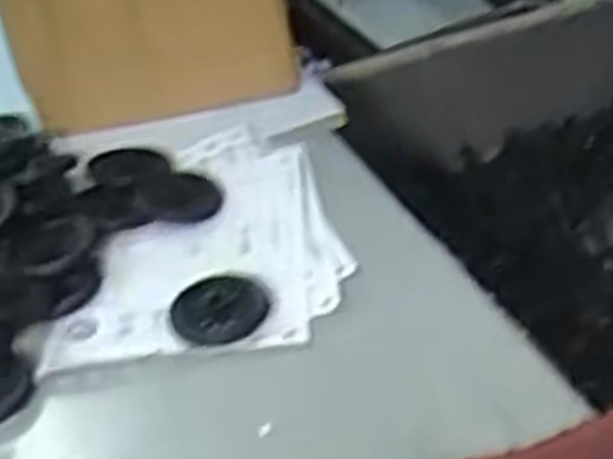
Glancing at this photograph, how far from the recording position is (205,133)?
533 millimetres

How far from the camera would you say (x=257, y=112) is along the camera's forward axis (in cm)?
53.9

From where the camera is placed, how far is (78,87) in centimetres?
59.2

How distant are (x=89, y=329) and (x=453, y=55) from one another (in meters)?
0.36

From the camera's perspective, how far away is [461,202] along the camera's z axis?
0.67 m

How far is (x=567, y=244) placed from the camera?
64.8 cm

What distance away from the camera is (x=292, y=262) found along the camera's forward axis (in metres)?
0.43

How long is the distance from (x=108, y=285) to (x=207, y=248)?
0.143 feet

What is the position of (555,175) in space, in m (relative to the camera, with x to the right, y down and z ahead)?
(0.164, -0.036, 0.689)

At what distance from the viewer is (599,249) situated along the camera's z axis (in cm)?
64.2

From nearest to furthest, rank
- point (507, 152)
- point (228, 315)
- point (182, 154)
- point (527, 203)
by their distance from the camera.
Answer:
1. point (228, 315)
2. point (182, 154)
3. point (527, 203)
4. point (507, 152)

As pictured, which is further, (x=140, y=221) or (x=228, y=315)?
(x=140, y=221)

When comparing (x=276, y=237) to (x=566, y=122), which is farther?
(x=566, y=122)

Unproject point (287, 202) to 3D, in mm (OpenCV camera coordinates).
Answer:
(-8, -12, 470)

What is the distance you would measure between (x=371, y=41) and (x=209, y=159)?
2265 mm

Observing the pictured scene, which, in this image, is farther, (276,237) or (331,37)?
(331,37)

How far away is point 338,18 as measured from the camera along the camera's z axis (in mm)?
2583

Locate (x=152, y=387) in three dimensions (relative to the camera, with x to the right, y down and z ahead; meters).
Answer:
(-0.056, 0.058, 0.396)

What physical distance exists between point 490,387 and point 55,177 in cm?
23.0

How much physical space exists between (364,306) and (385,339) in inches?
0.89

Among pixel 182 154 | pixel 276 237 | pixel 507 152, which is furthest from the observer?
pixel 507 152

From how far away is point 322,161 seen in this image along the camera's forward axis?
495 mm

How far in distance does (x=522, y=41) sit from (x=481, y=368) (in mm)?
391
